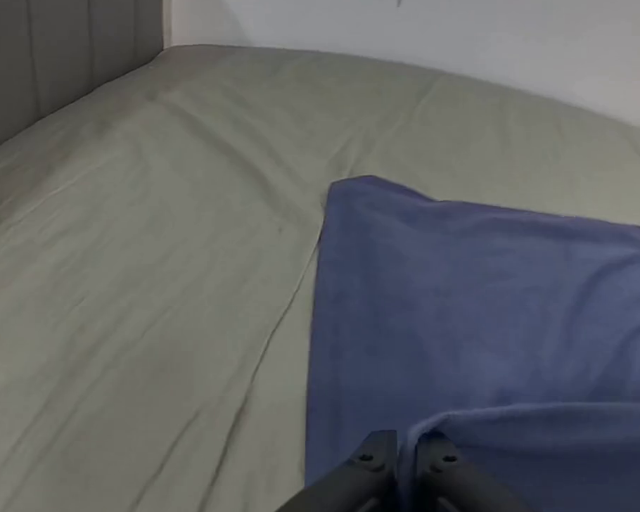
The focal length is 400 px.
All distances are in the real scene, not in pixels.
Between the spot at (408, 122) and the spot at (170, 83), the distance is 17.4 inches.
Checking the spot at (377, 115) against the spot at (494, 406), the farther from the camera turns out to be the spot at (377, 115).
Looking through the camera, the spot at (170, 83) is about 26.6 inches away.
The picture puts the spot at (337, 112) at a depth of 22.8 inches.
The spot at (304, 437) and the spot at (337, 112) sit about 19.1 inches from each other.
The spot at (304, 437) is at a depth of 8.3 inches.
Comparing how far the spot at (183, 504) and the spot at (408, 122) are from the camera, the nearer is the spot at (183, 504).
